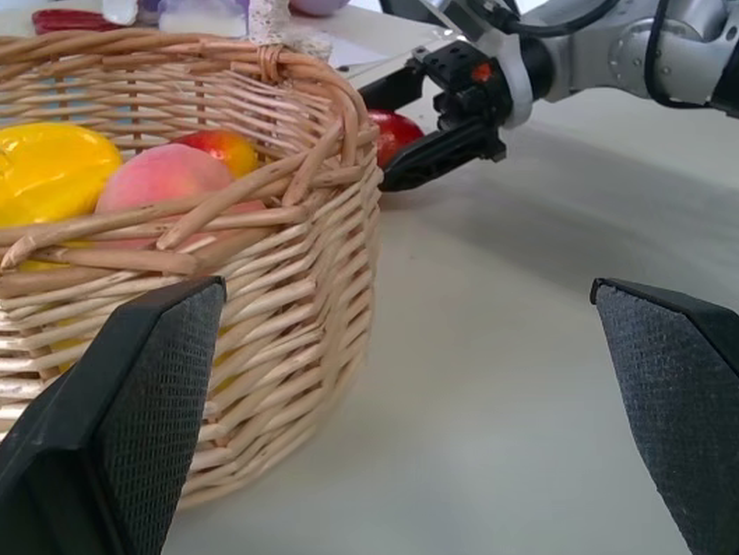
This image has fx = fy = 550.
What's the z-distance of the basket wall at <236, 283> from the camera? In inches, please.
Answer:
Roughly 5.6 in
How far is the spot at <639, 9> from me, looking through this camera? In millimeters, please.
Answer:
Roughly 309 mm
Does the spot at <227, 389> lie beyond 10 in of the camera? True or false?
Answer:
False
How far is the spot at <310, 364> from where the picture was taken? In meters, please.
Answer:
Roughly 0.187 m
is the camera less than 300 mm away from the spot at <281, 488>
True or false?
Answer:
True
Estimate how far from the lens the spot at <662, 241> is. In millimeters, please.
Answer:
Roughly 349 mm
